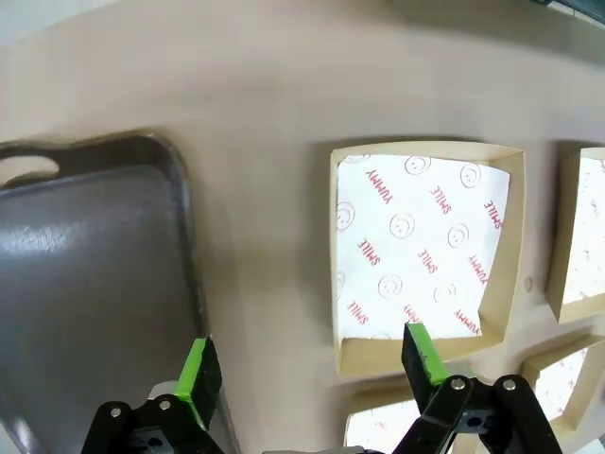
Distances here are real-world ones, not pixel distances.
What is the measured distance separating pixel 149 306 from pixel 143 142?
0.115m

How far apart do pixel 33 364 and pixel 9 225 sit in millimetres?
133

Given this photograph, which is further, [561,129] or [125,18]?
[561,129]

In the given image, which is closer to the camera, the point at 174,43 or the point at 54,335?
the point at 174,43

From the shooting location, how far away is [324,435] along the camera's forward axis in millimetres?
263

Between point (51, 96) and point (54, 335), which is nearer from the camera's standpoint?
point (51, 96)

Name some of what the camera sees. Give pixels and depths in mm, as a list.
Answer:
- box [421,241]: 227 mm

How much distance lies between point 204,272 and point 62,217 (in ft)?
0.379

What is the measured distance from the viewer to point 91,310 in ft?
0.726

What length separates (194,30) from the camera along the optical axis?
188 mm

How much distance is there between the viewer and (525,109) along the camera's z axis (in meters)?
0.210

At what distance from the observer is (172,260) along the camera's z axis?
0.217m

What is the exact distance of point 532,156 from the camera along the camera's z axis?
21.9 cm

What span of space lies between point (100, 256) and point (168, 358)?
0.298 ft

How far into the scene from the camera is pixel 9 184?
0.195 meters

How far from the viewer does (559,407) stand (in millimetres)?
290

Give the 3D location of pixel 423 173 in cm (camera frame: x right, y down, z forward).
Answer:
(8.1, -3.9, 21.6)

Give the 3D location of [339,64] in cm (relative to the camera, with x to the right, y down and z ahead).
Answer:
(2.4, -10.6, 19.9)
